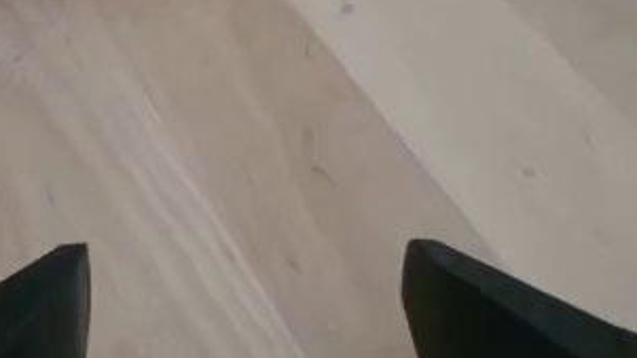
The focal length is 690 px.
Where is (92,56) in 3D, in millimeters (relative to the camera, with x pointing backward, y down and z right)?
(-182, -34, -63)

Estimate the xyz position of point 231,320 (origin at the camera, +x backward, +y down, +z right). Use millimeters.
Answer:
(-150, 31, -19)

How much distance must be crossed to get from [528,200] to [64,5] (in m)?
0.134

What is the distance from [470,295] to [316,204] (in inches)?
2.93

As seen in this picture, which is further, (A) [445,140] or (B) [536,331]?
(A) [445,140]

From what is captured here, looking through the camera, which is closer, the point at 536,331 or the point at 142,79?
the point at 536,331

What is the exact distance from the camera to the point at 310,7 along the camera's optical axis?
0.189 meters

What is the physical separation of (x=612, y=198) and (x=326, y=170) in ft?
0.201

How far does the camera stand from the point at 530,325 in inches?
3.19

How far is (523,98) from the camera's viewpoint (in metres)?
0.176

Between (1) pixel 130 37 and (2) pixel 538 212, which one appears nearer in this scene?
(2) pixel 538 212

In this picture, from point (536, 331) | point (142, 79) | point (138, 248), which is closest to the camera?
point (536, 331)

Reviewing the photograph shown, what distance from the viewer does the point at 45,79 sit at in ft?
0.584

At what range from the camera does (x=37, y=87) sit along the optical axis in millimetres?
177

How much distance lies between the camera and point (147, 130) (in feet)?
0.561

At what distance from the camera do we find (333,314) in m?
0.151

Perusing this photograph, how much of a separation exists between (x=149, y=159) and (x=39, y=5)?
66mm

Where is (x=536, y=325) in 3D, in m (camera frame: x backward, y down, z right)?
(-0.081, 0.016, 0.023)

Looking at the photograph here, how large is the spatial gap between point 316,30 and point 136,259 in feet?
0.253

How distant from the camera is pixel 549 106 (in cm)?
17.5

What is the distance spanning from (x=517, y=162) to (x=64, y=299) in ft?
0.379

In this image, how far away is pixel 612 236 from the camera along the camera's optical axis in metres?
0.161

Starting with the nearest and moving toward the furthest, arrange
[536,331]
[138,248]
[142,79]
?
[536,331] → [138,248] → [142,79]
